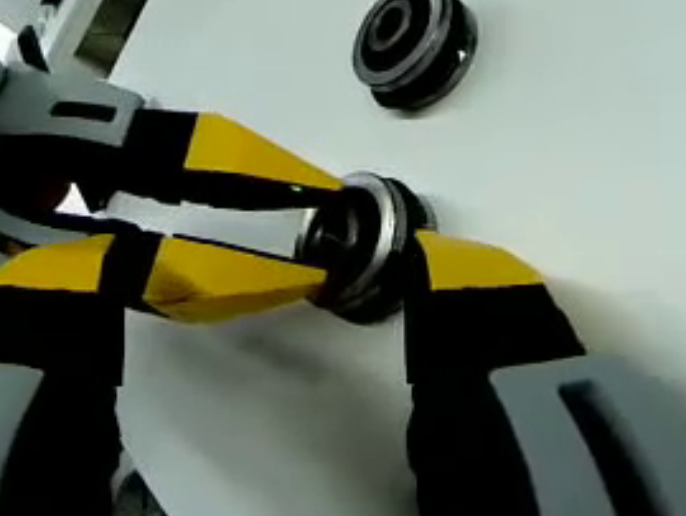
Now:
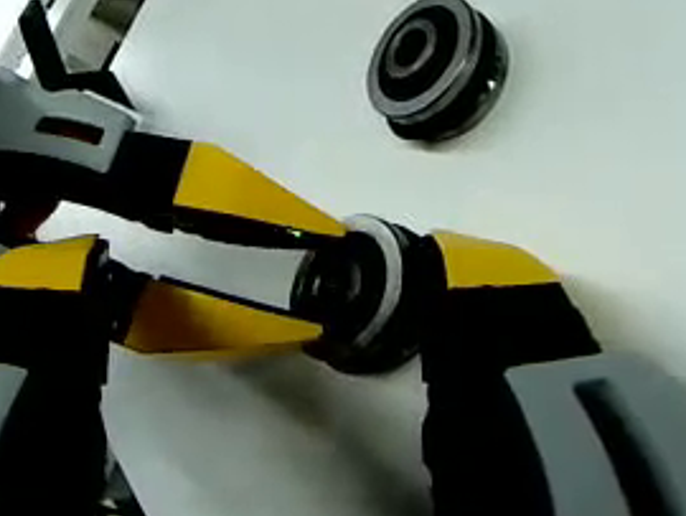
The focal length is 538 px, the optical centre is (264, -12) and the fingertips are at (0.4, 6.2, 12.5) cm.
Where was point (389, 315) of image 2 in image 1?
[384, 260]
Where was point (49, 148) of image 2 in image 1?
[65, 128]
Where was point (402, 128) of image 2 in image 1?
[383, 96]
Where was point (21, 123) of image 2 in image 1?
[37, 109]
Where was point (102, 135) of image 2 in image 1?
[115, 114]
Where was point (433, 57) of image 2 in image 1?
[408, 30]
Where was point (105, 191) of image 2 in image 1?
[119, 165]
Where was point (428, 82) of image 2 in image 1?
[404, 53]
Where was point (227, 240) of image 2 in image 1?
[232, 206]
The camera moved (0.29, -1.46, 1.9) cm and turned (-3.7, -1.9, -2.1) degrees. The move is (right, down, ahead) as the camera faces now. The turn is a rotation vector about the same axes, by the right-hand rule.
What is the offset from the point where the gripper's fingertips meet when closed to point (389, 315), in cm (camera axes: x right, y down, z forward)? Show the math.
In image 1: (384, 260)
Lens distortion: too large to triangulate
Depth by eye ≈ 10.5 cm
Right of the camera ≈ 2.9 cm
Down from the camera ≈ 7.5 cm
Offset = (right, down, depth) - fingertips = (2.9, 7.5, 10.5) - (0.4, 6.2, 12.5) = (2.5, 1.3, -2.0) cm
Between the fingers? maybe
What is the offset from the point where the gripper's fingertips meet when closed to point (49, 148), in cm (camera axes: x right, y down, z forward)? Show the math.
In image 1: (65, 128)
Lens distortion: noticeable, but triangulation still works here
Without the rotation = (65, 128) rotated by (3.7, 1.9, 2.1) degrees = (83, 83)
Parallax in y = 83 - 148 = -65 px
Pixels from centre = 83 - (-12) = 95 px
Depth = (focal length · move down - pixels from centre · move ahead) / parallax = (538 · (-1.46) - 95 · 1.9) / (-65) = (-785.48 - 180.5) / (-65) = -965.98 / (-65) = 14.9 cm
Right of the camera ≈ -6.5 cm
Down from the camera ≈ 4.8 cm
Offset = (right, down, depth) - fingertips = (-6.5, 4.8, 14.9) - (0.4, 6.2, 12.5) = (-6.9, -1.4, 2.4) cm
Between the fingers? no
